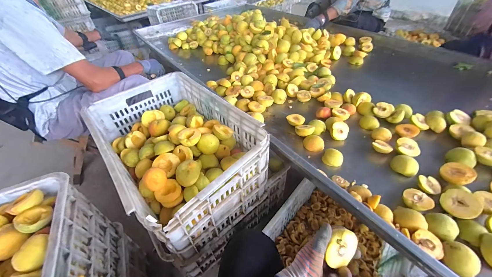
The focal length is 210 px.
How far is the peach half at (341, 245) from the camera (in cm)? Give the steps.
Opposite edges: (347, 229), (335, 269)
True size ~ 8.2 cm
Size in pixels = sqrt((347 - 335)**2 + (269 - 229)**2) = 42 px
Depth = focal length * true size / size in pixels = 210 * 8.2 / 42 = 41.0 cm
